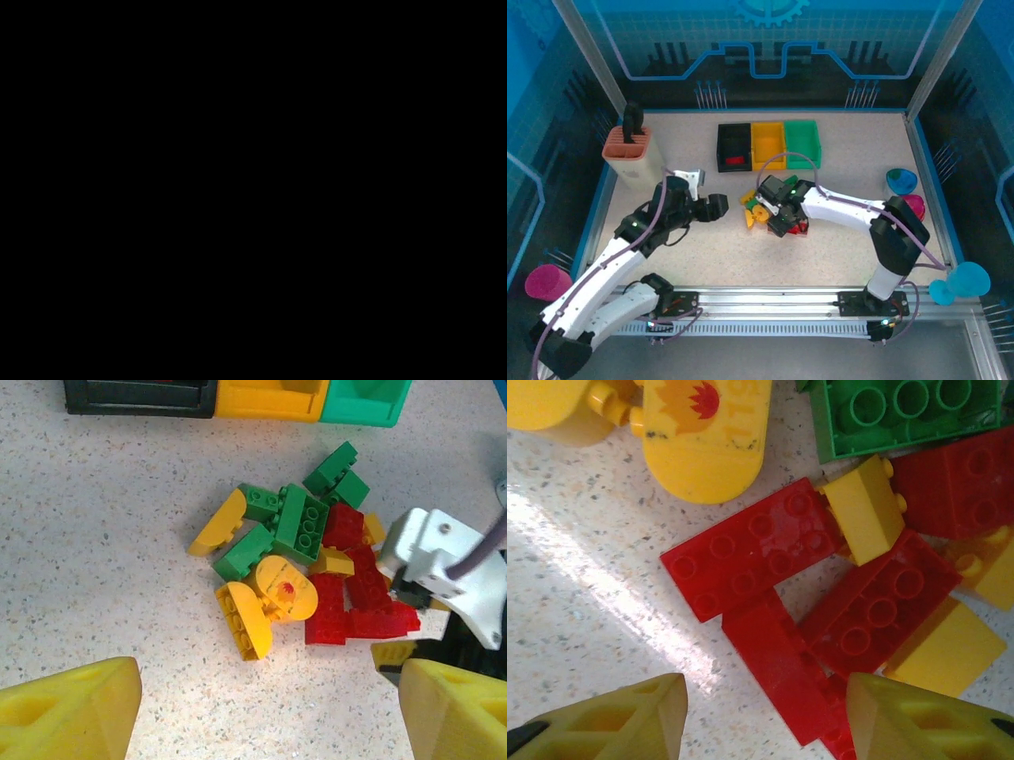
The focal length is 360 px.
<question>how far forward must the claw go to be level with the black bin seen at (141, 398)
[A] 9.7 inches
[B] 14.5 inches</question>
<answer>A</answer>
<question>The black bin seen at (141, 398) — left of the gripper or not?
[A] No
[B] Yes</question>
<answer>B</answer>
